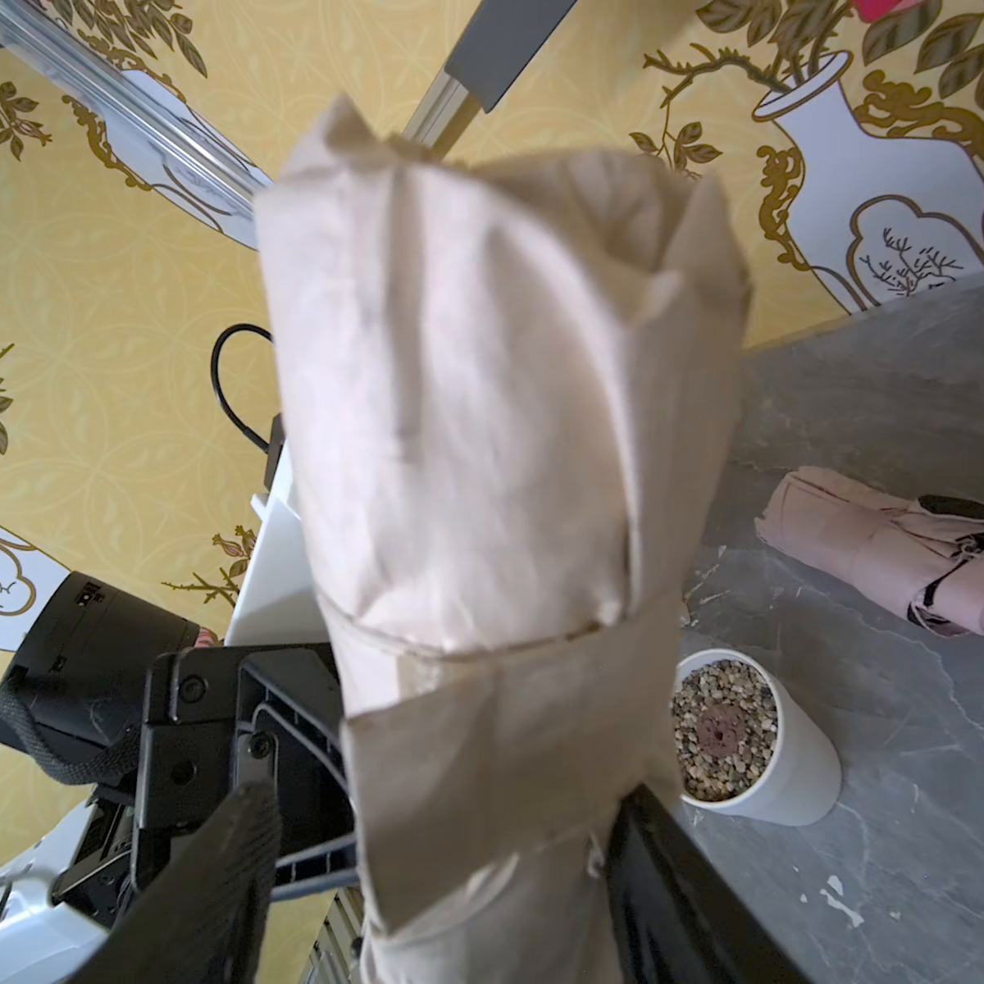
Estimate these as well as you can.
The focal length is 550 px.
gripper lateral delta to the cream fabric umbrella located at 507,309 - Right: 0.7 cm
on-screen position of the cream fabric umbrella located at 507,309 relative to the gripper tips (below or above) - Above
